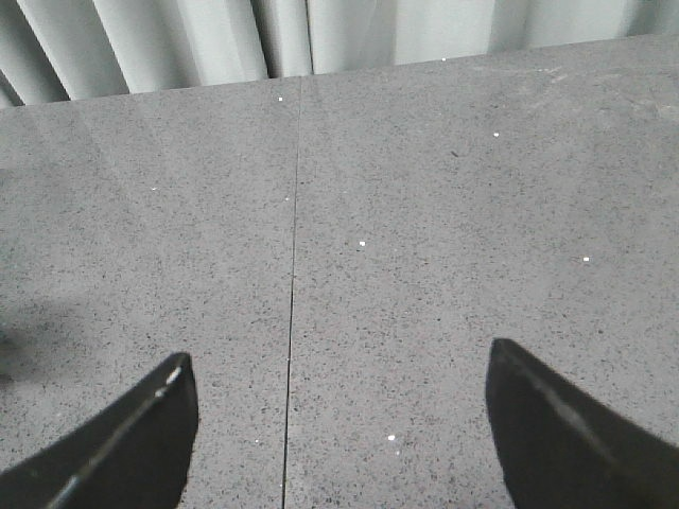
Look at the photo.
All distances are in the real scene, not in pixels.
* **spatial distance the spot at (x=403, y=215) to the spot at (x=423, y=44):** 30.2 centimetres
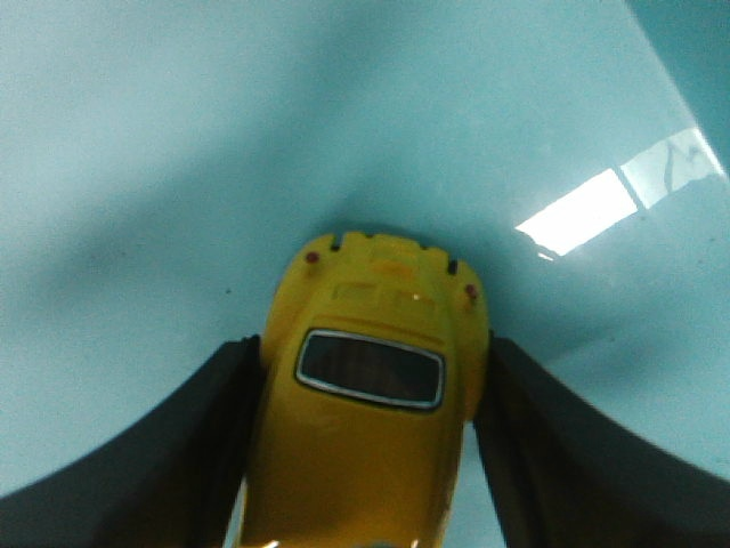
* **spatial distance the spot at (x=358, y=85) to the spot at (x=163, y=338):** 7.8 centimetres
